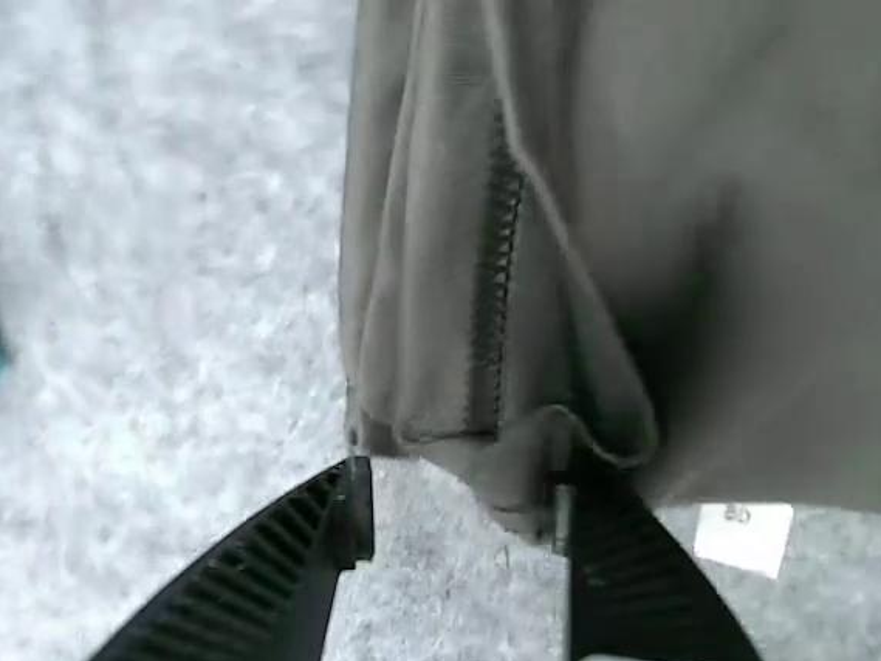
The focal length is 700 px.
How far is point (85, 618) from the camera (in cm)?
16.7
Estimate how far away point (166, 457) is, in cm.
14.4
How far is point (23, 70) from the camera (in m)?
0.108
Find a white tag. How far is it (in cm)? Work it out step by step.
Pixel: (739, 534)
Endpoints: (697, 523), (785, 543)
Apparent span = √((785 − 697)² + (543 − 523)²) = 90 px
Actual span ≈ 2.1 cm
Distance = focal length × actual span / apparent span = 700 × 2.1 / 90 = 16.3 cm
